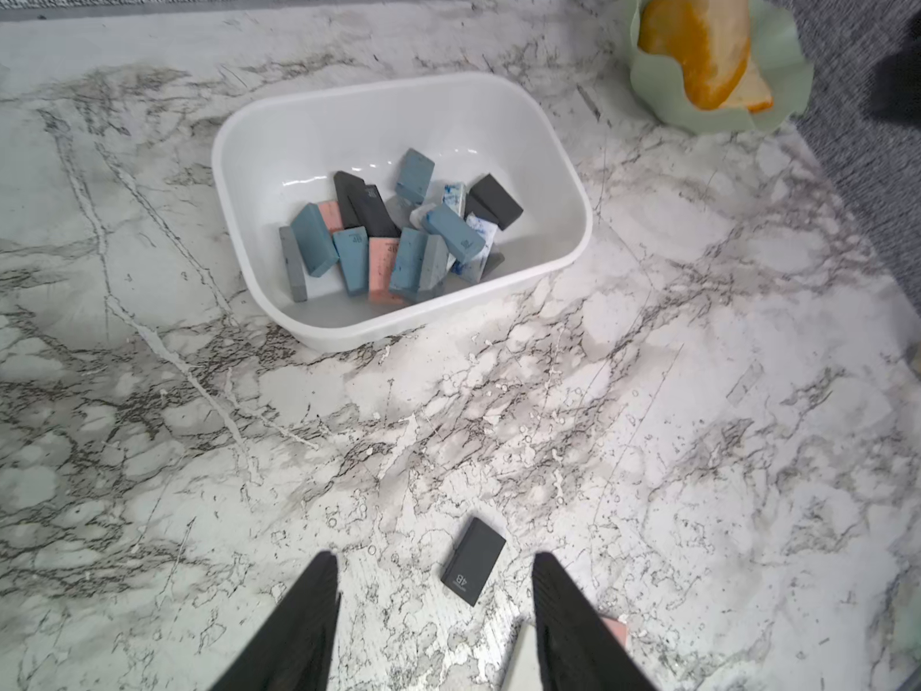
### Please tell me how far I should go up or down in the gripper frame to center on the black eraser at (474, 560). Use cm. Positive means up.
-13.8

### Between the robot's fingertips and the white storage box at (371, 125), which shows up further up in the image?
The white storage box at (371, 125)

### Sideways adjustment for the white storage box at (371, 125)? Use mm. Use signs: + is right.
-42

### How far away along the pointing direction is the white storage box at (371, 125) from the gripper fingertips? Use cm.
27.2

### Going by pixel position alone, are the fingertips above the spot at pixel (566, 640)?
Yep

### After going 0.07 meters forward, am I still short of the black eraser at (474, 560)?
Yep

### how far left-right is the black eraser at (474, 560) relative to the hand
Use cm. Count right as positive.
3.0

